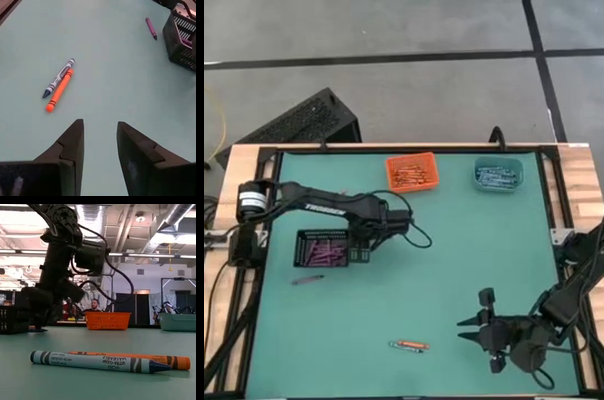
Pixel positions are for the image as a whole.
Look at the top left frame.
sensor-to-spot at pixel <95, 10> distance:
41.9 centimetres
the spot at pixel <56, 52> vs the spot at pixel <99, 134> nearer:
The spot at pixel <99, 134>
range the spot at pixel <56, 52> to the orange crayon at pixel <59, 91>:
8.4 centimetres
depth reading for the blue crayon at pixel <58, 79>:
25.3 centimetres
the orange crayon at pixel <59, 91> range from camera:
24.1 centimetres
